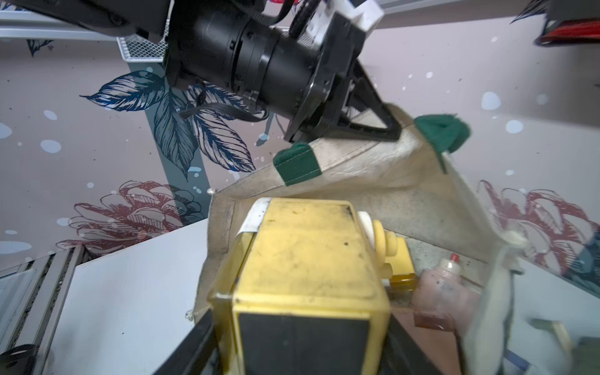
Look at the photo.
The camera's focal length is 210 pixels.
Input: Taking depth into account, what's the distance between the spot at pixel <438, 131> and the yellow pencil sharpener at pixel <308, 259> in cm?
Output: 14.5 cm
Input: What's the camera depth reading for the yellow pencil sharpener at pixel <308, 259> in cm?
Output: 8.3 cm
Input: Distance of the spot at pixel <83, 167> from camera < 20 cm? (Y/N)
Output: N
Input: What's the camera's distance to the spot at pixel <128, 64> in cm?
Output: 38.7 cm
